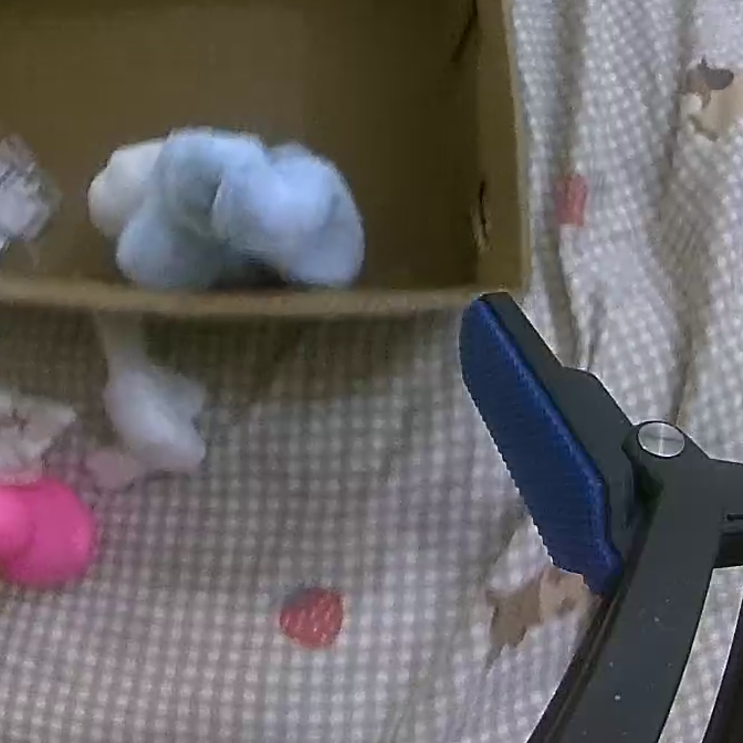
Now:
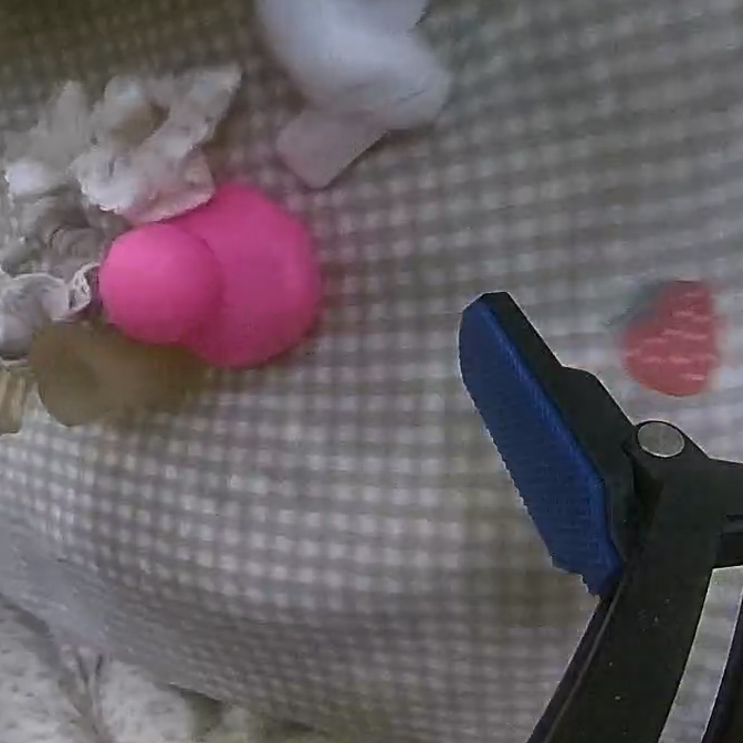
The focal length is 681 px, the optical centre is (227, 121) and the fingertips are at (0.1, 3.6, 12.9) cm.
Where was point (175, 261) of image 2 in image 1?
[9, 510]
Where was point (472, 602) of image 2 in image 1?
out of view
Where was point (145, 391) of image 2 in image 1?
out of view
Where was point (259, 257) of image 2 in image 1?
[60, 523]
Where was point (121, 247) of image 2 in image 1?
out of view
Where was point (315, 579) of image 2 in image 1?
[61, 728]
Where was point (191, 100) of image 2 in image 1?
[43, 421]
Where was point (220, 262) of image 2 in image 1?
[35, 520]
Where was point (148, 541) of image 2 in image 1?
out of view
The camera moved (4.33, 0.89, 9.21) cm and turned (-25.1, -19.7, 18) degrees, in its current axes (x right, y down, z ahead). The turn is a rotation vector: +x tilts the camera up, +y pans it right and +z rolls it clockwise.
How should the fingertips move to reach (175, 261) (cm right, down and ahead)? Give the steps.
Match in image 1: (9, 510)
Lens distortion: too large to triangulate
Depth ~ 13.5 cm
Right of the camera = (x - centre x) * depth / focal length = (175 - 227) * 13.5 / 681 = -1.0 cm
Down from the camera = (y - centre y) * depth / focal length = (261 - 121) * 13.5 / 681 = 2.8 cm
From the fingertips = (right, down, depth) - fingertips = (-1.0, 2.8, 13.5) - (0.1, 3.6, 12.9) = (-1.1, -0.8, 0.6) cm
Between the fingers? maybe
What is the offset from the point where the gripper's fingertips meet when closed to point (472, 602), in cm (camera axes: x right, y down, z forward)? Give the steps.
Match in image 1: out of view, so can't triangulate
Depth ~ 11.4 cm
Right of the camera ~ 5.3 cm
Down from the camera ~ 10.5 cm
From the fingertips = (right, down, depth) - fingertips = (5.3, 10.5, 11.4) - (0.1, 3.6, 12.9) = (5.2, 6.9, -1.5) cm
Between the fingers? no
